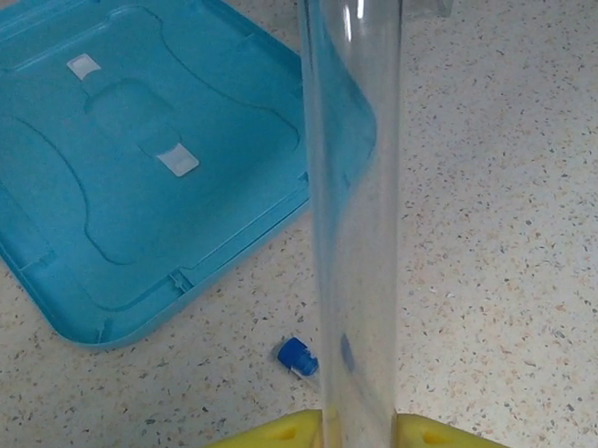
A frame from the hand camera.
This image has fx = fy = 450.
[request] Ignoring left and right, is the blue lid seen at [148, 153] up or down from the blue cap seen at [295, 354] in the picture?
[reply] up
[request] The blue cap seen at [295, 354] is where the blue lid has to end up. Which way does it move, left or right?
[reply] right
